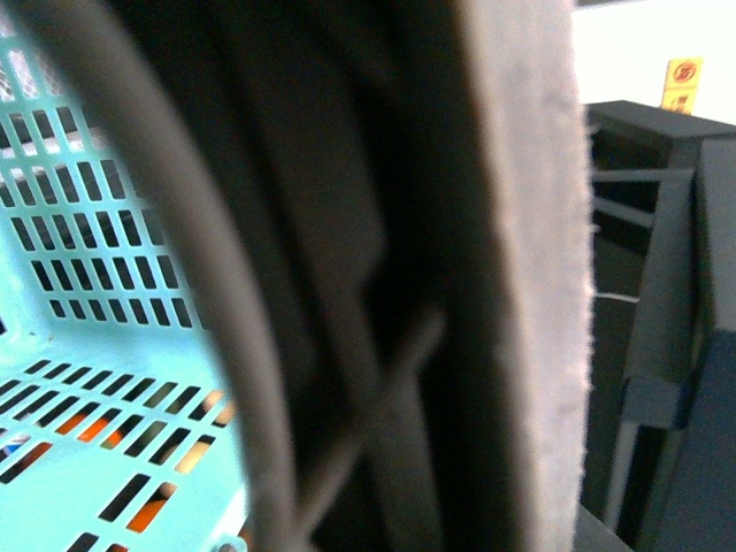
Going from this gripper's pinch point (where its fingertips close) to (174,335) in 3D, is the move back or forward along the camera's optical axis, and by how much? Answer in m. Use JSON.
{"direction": "forward", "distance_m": 0.167}

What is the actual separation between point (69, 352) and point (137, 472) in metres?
0.126

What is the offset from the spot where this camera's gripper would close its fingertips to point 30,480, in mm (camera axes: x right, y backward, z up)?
(-160, -102, -67)

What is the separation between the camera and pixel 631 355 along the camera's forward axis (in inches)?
10.34

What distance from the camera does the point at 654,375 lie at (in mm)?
245

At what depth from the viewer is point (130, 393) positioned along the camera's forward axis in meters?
0.248

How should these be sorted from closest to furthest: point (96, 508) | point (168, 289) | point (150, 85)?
point (150, 85) < point (96, 508) < point (168, 289)

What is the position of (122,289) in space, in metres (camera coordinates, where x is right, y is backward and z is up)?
(-0.143, -0.266, -0.004)

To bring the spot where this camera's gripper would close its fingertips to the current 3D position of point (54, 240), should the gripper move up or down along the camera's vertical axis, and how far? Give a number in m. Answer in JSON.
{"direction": "up", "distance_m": 0.045}

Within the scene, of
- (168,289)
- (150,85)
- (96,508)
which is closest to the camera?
(150,85)

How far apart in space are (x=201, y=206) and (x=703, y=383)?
255mm

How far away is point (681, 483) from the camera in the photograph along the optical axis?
0.812ft

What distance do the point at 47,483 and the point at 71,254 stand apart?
0.128 meters

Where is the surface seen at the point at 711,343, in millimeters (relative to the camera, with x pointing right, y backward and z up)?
(164, -217, -29)

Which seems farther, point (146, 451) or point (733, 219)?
point (733, 219)

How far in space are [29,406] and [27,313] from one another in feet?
0.223

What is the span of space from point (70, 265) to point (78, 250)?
0.49 inches

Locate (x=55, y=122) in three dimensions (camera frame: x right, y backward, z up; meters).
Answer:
(-0.162, -0.236, 0.083)

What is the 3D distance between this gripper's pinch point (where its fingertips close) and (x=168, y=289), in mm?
200

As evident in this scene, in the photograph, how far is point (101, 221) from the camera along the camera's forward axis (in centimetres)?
25.4

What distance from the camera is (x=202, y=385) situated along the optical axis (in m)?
0.246

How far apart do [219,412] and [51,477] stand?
0.075 m

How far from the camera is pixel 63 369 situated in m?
0.272

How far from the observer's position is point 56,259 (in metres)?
0.269

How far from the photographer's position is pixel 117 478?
0.195m

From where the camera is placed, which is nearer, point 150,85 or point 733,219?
point 150,85

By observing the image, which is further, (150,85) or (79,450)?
(79,450)
